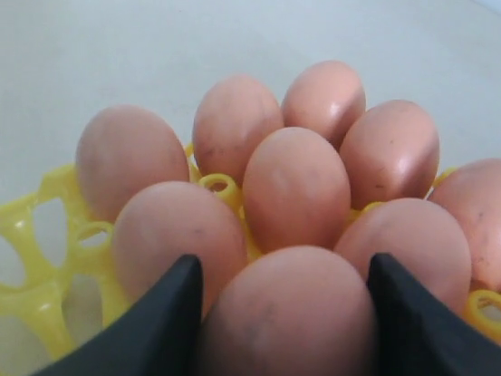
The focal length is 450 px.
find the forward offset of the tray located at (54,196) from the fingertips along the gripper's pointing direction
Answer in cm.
7.2 cm
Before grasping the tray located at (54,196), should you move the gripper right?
No
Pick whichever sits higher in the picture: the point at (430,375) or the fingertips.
The fingertips
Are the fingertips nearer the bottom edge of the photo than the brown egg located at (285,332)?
No
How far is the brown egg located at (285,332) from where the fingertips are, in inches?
1.2 in
